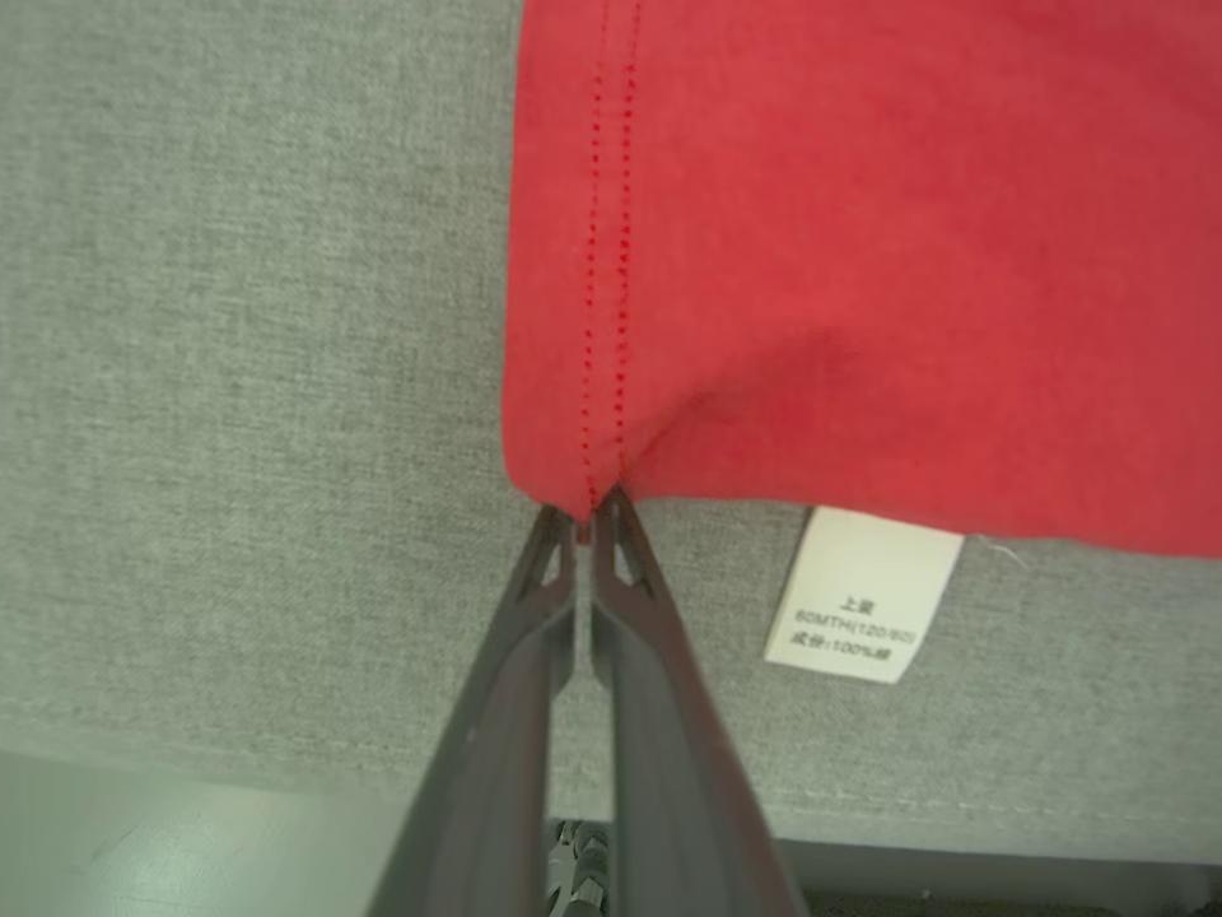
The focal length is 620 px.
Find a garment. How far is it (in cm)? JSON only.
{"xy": [950, 278], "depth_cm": 9.4}
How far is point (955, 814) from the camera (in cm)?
12.0
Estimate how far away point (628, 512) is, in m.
0.093
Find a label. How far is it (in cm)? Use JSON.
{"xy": [870, 571], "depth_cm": 10.4}
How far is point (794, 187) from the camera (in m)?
0.093
